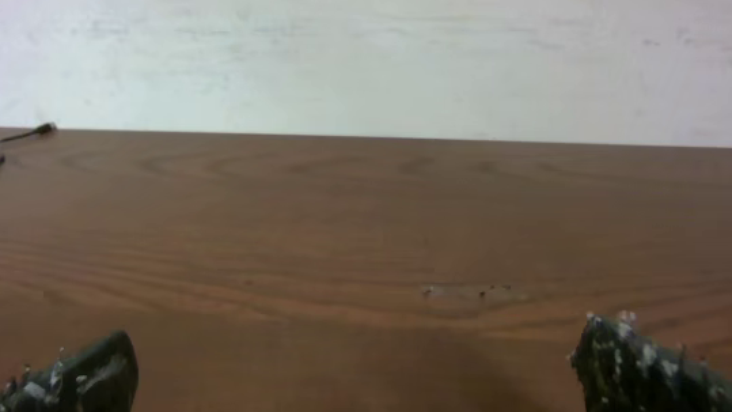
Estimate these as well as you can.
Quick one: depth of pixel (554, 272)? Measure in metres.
0.378
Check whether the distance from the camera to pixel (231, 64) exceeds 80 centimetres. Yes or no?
No.
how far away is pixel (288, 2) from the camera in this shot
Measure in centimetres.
53.8
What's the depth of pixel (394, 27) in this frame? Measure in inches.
21.4
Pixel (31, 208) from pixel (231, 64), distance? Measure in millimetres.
292
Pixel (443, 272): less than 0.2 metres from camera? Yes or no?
No.
